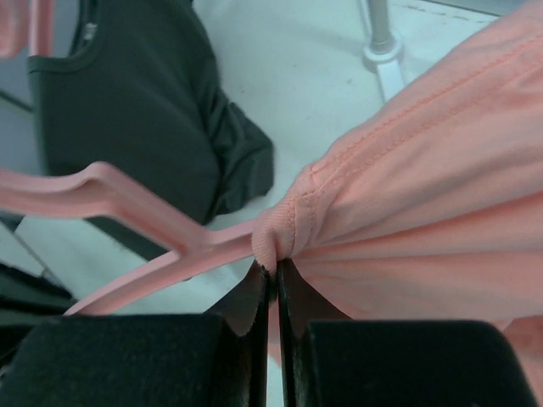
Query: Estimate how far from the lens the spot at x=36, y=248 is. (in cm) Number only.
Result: 64.0
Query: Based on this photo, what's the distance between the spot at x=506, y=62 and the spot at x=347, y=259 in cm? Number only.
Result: 9.9
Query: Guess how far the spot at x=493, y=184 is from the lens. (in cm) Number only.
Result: 13.7
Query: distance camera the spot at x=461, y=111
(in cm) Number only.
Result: 12.9
